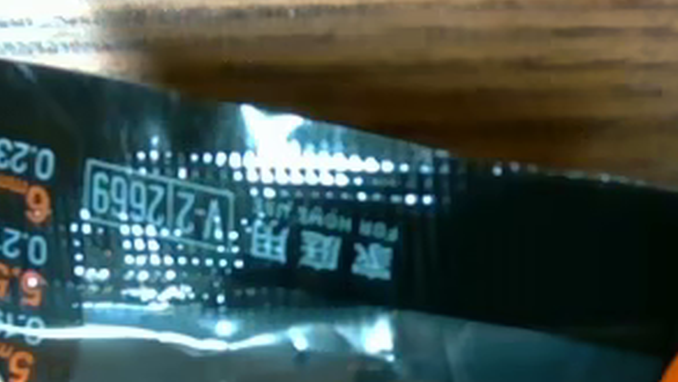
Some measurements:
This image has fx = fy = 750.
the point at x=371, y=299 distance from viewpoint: 5.8 centimetres
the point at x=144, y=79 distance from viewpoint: 7.2 centimetres
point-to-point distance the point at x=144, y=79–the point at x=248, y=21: 1.1 centimetres
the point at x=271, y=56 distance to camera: 6.9 centimetres
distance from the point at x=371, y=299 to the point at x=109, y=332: 2.2 centimetres
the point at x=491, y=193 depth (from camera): 5.5 centimetres
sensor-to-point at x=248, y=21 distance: 6.8 centimetres
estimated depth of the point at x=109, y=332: 6.2 centimetres
